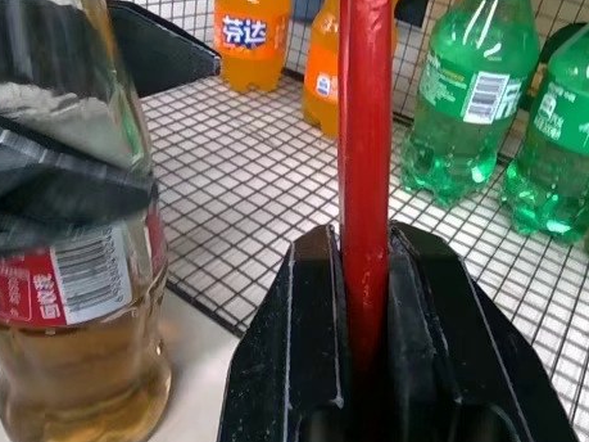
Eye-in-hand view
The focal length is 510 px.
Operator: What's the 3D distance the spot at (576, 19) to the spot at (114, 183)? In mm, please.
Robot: 340
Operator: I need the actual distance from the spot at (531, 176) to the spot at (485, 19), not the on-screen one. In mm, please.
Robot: 100
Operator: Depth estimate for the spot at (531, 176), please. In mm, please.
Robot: 306
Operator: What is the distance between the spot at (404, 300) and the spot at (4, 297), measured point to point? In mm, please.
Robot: 113
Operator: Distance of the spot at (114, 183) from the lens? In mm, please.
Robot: 111
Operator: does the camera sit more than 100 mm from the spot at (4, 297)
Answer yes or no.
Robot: Yes.
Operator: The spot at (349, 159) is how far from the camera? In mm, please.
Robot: 66
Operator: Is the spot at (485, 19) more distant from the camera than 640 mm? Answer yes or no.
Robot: No.
